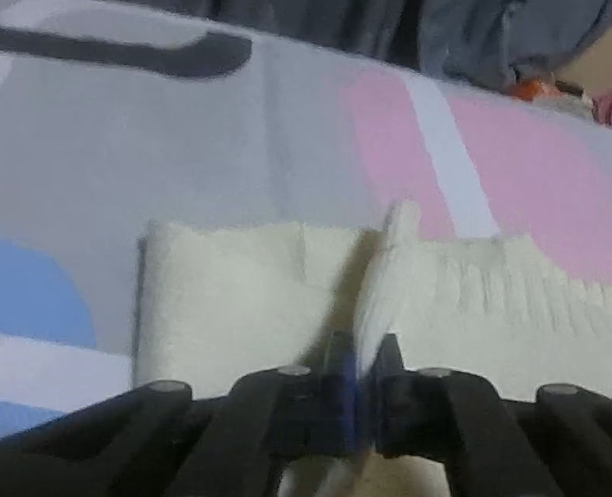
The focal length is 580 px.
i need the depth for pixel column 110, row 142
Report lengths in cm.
22.8 cm

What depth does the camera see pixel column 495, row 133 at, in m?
0.311 m

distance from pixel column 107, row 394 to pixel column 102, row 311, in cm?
2.9 cm

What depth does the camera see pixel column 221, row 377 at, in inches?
6.2 in

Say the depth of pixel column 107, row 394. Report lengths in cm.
15.5 cm

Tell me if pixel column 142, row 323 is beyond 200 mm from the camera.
No

